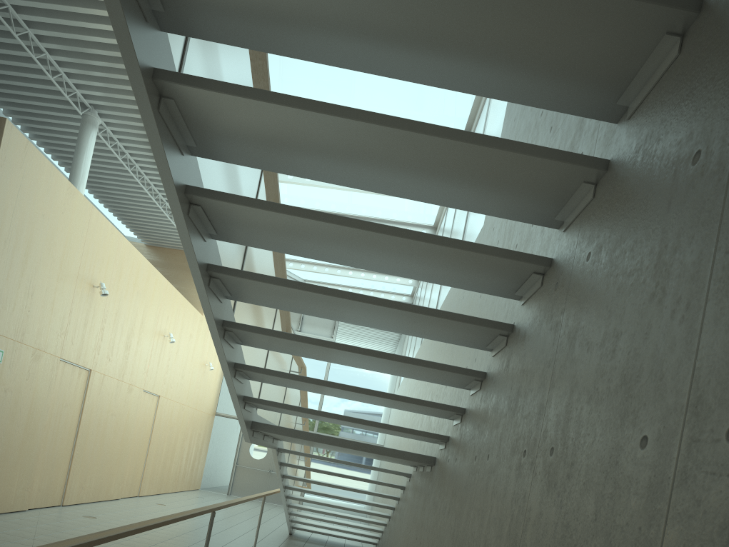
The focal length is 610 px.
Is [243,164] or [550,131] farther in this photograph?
[550,131]

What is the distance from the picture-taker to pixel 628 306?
1.63 metres

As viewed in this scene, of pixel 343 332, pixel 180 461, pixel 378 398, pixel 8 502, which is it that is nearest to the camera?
pixel 378 398

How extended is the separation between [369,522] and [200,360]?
720 cm

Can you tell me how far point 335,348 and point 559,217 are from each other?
4.74 feet

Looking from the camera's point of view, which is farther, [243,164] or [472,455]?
[472,455]

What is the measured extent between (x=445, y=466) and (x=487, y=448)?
1.28 meters

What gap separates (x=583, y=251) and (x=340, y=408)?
48.4 ft

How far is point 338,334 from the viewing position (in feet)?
55.9

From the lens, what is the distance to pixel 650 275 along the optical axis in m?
1.55

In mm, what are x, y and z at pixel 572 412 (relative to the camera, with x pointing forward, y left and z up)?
(1819, -637, -411)

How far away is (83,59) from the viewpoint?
779 cm

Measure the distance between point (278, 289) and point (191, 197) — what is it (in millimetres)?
644

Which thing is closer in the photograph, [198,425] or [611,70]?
[611,70]

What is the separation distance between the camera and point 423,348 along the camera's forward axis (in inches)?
345

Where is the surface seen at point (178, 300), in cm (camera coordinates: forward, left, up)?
(1231, 367, -53)

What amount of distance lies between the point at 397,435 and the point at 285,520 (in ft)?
28.4

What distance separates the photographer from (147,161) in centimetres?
1030

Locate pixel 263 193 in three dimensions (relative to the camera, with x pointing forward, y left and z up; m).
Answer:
(4.16, 0.64, 0.48)

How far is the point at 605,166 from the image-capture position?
7.11ft

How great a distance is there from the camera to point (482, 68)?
6.92 ft

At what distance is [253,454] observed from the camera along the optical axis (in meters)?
16.0

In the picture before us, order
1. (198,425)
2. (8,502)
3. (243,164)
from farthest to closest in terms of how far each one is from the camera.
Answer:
(198,425) → (8,502) → (243,164)
